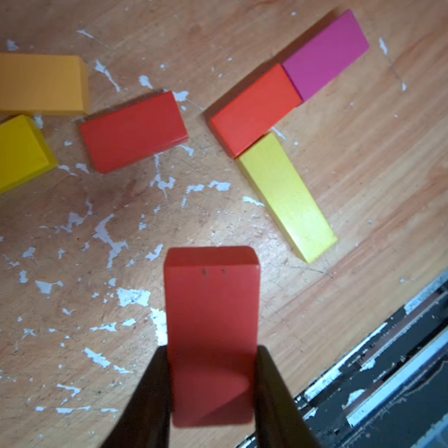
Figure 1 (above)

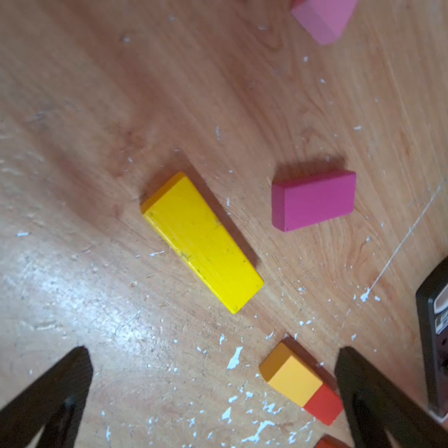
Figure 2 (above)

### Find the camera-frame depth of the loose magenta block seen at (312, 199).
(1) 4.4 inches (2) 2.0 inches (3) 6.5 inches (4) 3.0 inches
3

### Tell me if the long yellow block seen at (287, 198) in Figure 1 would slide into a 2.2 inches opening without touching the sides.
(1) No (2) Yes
2

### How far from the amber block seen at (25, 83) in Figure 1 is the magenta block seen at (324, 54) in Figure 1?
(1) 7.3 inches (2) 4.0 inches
1

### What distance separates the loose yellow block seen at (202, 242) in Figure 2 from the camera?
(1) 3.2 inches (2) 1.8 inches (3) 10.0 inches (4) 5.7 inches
4

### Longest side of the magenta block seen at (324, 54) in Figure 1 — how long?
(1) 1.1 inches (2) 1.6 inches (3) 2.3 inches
3

